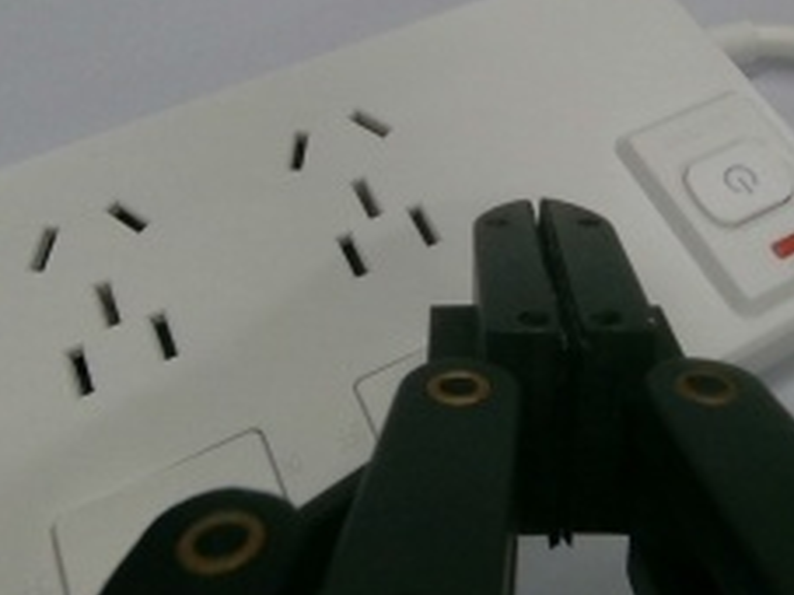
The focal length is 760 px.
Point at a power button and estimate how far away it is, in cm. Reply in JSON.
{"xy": [739, 180], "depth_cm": 13.1}
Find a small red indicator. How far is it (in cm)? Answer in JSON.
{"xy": [788, 246], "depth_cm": 12.5}
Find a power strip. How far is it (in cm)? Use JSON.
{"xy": [106, 334], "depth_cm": 11.6}
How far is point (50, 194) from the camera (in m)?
0.13
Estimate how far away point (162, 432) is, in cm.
10.8
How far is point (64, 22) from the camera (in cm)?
18.0
